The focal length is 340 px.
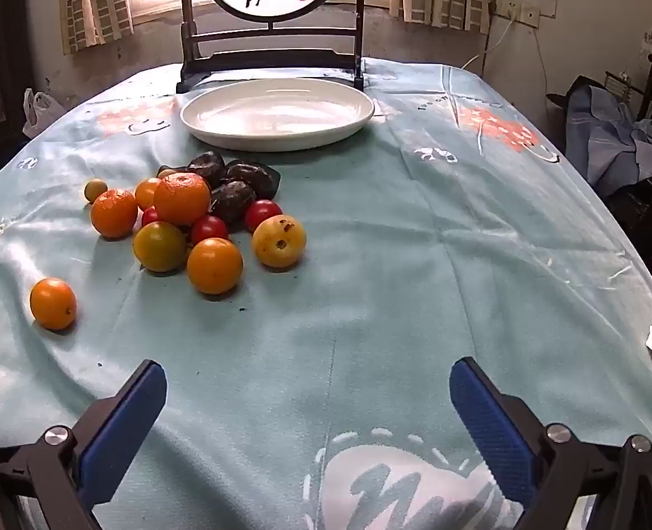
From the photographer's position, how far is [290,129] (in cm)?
41.2

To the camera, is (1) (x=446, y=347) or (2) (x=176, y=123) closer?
(1) (x=446, y=347)

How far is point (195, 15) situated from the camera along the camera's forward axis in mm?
988

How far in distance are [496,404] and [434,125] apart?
42.5cm

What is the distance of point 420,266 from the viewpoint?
248mm

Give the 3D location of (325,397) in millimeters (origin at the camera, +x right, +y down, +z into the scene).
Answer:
(0, 71, 175)

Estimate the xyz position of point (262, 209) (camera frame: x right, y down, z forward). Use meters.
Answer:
(-0.050, -0.044, 0.265)

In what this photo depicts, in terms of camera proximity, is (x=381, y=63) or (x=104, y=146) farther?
(x=381, y=63)

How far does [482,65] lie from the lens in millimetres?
1035

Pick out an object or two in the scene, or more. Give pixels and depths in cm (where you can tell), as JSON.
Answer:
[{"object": "white plate", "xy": [277, 115], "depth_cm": 44.9}, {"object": "small yellow-green fruit", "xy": [95, 190]}]

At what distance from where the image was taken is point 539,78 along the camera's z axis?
1033mm

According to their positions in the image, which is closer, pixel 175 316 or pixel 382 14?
pixel 175 316

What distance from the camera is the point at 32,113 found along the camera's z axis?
2.837ft

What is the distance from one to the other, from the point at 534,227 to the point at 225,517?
0.327m

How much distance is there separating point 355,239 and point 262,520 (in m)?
0.207

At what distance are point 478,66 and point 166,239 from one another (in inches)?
50.26

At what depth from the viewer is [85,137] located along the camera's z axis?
43.0cm

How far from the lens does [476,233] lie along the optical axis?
271 millimetres
